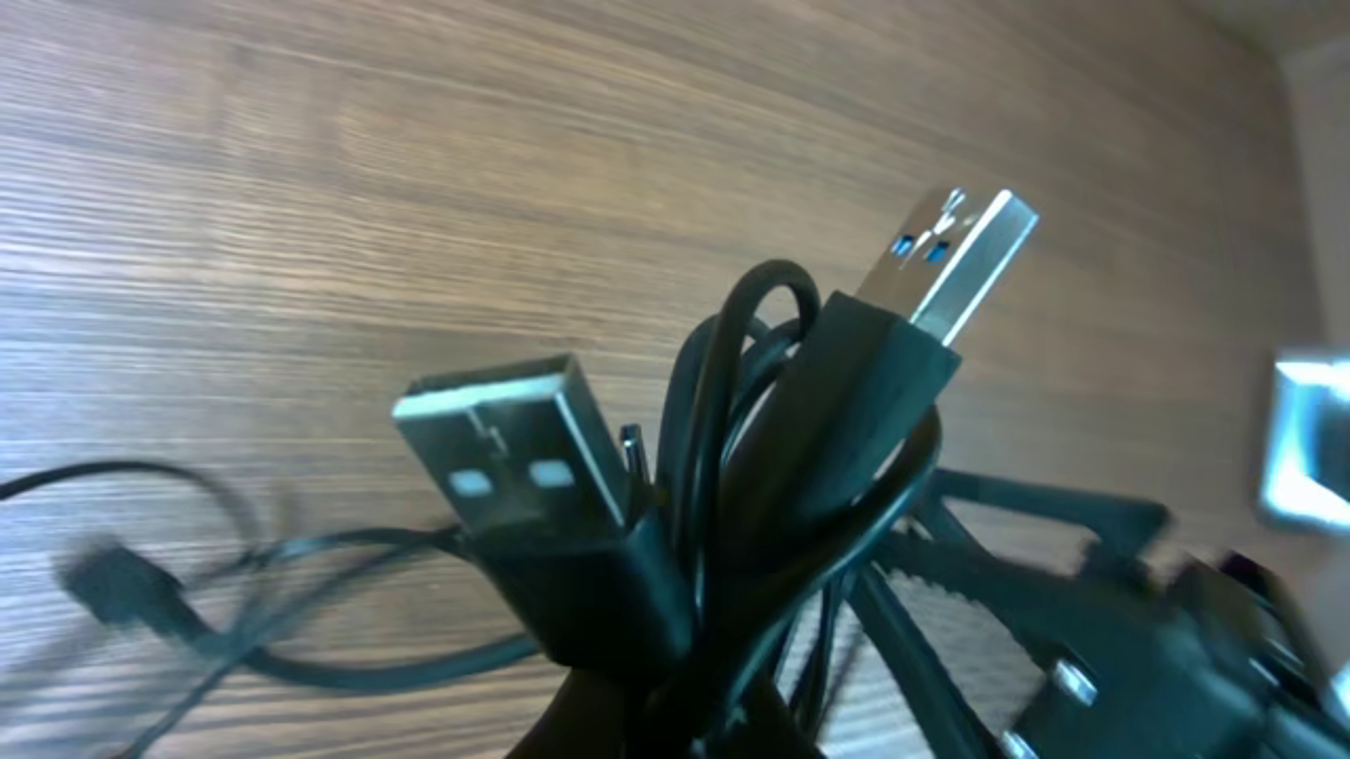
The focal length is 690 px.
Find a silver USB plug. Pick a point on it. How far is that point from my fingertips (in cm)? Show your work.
Where the fingertips would meet: pixel (669, 623), depth ≈ 9.5 cm
Silver USB plug: pixel (503, 431), depth ≈ 6.4 cm
Ahead = object depth − fingertip depth = 6.4 − 9.5 = -3.1 cm
Right of the fingertips ≈ -1.5 cm
Down from the fingertips ≈ -2.9 cm
Distance = √(ahead² + right² + down²) = √((-3.1)² + (-1.5)² + (-2.9)²) = 4.5 cm
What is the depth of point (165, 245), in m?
0.237
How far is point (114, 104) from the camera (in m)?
0.236
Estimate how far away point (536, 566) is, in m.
0.070
